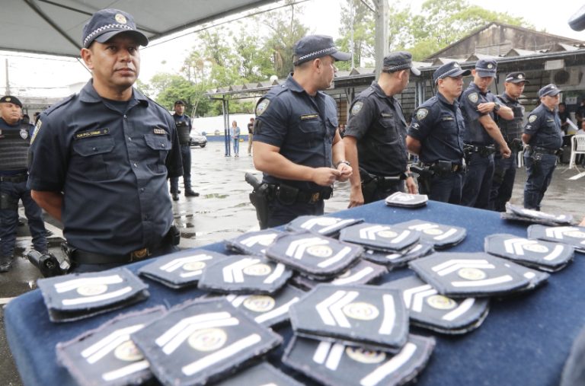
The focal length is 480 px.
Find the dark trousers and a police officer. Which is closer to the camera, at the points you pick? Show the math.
Dark trousers: at (502, 181), depth: about 401.2 cm
Police officer: at (109, 155), depth: about 155.4 cm
Depths: 155.4 < 401.2
Closer to the camera: police officer
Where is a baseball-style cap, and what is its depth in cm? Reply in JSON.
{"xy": [110, 27], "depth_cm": 153.9}
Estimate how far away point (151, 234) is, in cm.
160.8
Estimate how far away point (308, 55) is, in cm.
201.4
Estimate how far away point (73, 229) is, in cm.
156.1
